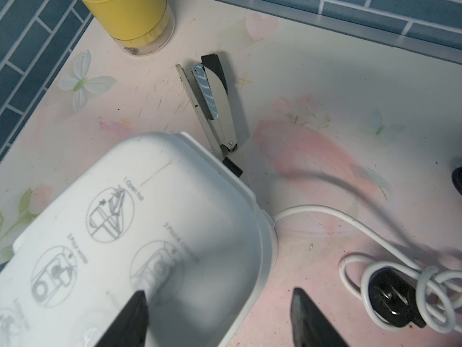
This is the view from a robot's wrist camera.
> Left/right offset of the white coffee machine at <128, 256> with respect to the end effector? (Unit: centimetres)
That's 3.6 centimetres to the left.
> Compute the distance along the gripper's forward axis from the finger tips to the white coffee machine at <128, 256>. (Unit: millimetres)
15 millimetres.
